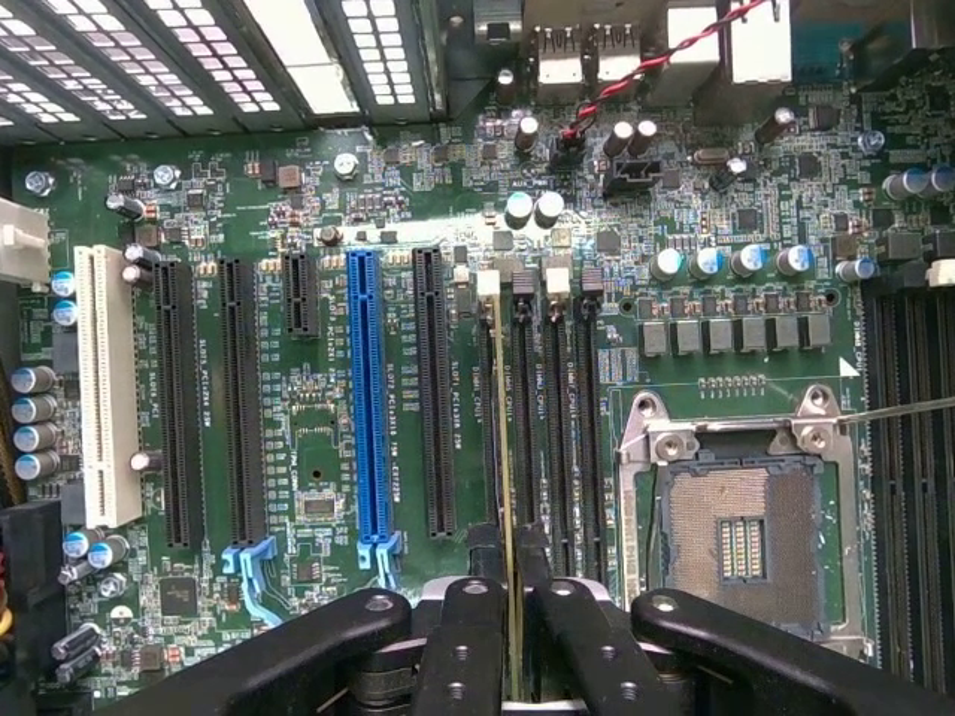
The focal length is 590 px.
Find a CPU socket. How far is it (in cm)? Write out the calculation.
Location: (742, 528)
Edges: (661, 548), (819, 546)
Span in the image = √((819 − 661)² + (548 − 546)²) = 158 px
Physical span ≈ 5.1 cm
Depth = focal length × physical span / span in the image = 590 × 5.1 / 158 = 19.0 cm
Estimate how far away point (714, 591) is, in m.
0.19
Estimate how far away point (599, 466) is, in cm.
18.8
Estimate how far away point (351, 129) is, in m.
0.19
